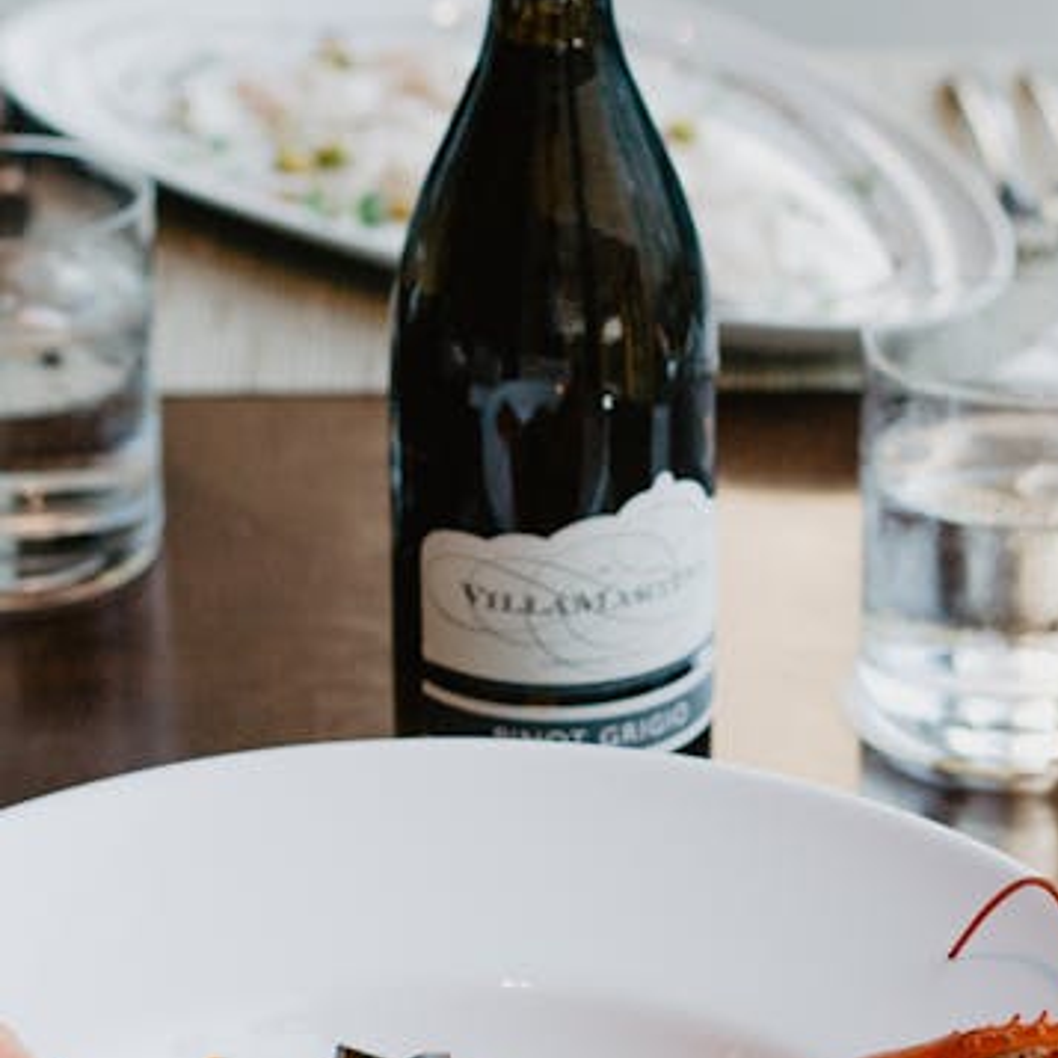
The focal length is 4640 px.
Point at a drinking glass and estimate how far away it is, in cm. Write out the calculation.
Location: (1017, 543)
Opposite edges: (994, 786), (1041, 336)
Apparent span = sqrt((1041 - 994)^2 + (786 - 336)^2) = 452 px
True span: about 11.3 cm
Depth = focal length * true span / apparent span = 4640 * 11.3 / 452 = 116.0 cm
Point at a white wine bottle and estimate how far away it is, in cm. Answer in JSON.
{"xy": [552, 318], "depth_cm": 110.6}
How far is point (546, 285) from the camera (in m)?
1.11
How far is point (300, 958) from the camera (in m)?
1.01
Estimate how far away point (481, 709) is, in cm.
107.0
